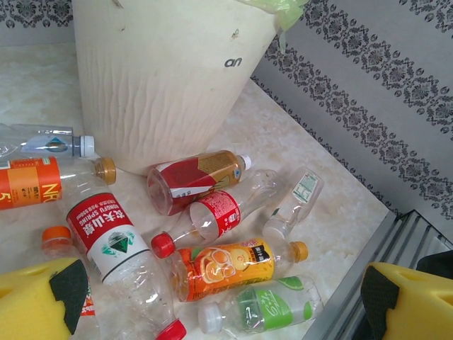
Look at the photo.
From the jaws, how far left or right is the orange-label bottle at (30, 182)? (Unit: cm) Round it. The lateral shift required before the jaws line up with the orange-label bottle at (30, 182) is 23cm to the left.
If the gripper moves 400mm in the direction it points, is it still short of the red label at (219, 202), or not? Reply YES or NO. NO
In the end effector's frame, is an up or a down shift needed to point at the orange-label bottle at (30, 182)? In the gripper's own frame, the vertical direction toward the orange-label bottle at (30, 182) is down.
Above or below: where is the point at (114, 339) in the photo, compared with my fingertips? The point at (114, 339) appears below the fingertips in the photo.
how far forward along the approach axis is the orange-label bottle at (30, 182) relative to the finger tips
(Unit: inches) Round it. The forward distance from the fingertips along the gripper's axis to the orange-label bottle at (30, 182) is 8in.
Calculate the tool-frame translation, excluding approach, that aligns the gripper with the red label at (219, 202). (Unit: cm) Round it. The sideways and vertical offset from the gripper's axis to the red label at (219, 202) is 1cm to the left and 14cm down.
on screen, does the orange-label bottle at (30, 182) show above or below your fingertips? The orange-label bottle at (30, 182) appears above the fingertips in the photo.
